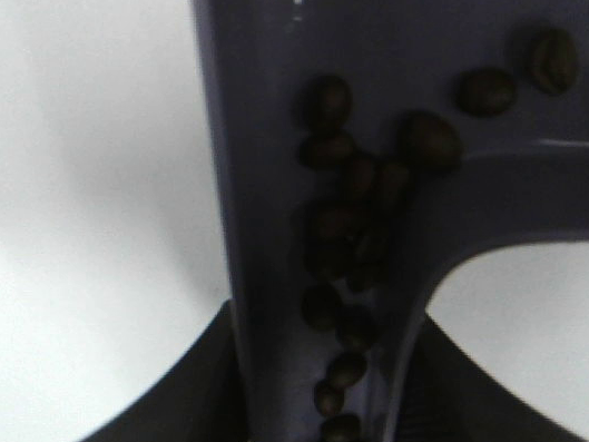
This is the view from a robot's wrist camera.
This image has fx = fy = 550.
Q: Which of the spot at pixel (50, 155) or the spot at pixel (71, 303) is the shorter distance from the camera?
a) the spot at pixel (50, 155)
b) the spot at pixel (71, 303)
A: a
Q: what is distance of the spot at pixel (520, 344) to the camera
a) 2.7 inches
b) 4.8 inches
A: b
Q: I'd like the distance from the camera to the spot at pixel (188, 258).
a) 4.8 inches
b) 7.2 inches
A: a
